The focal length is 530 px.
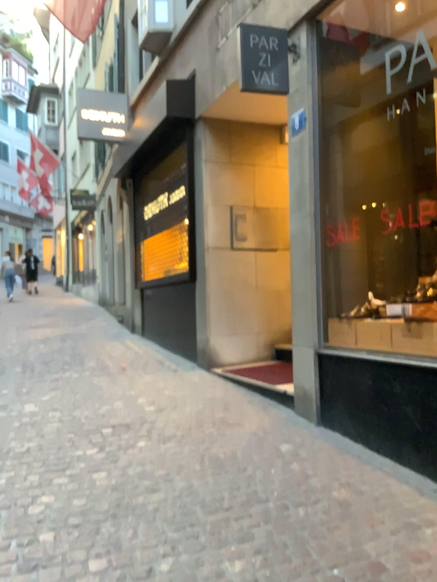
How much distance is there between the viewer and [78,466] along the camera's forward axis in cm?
324

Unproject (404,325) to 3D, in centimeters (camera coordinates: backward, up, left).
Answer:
(-333, -22, -117)

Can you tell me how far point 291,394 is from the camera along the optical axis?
442 cm

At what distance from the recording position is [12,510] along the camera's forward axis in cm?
266

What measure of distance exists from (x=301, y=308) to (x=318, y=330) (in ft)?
0.78

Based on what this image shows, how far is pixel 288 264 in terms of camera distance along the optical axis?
169 inches

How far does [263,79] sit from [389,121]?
1.10 metres

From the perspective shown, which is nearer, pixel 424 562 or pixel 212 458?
pixel 424 562

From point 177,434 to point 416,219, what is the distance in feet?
8.53

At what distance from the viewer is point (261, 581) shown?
2.06 metres

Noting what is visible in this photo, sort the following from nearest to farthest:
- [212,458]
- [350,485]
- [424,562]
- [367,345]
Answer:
[424,562]
[350,485]
[212,458]
[367,345]

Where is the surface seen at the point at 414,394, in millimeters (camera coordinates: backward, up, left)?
(-3075, -602, -1135)

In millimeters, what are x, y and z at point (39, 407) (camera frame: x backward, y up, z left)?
(-4353, -954, 1468)

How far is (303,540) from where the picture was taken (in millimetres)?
2348

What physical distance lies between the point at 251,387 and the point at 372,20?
3.26 m

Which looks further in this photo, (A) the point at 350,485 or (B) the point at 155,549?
(A) the point at 350,485

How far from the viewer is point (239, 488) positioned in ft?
9.49

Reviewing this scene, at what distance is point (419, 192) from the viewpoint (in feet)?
14.6

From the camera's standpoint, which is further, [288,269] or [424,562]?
[288,269]

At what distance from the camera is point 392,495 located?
2773mm

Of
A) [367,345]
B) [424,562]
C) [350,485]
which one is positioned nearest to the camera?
[424,562]

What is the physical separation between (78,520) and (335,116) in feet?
11.0

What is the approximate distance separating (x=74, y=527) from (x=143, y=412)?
1799 millimetres
